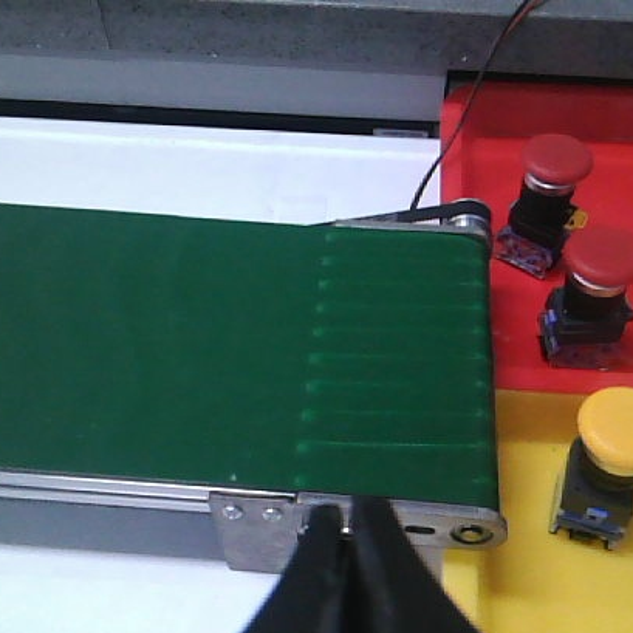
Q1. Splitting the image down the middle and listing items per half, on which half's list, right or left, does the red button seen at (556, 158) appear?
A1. Right

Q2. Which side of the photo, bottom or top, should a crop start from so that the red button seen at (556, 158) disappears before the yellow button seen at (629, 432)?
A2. Top

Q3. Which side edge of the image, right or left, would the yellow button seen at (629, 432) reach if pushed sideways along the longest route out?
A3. Left

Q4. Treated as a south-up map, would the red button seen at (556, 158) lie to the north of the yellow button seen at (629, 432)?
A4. No

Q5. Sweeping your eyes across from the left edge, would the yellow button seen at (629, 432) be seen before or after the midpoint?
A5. After

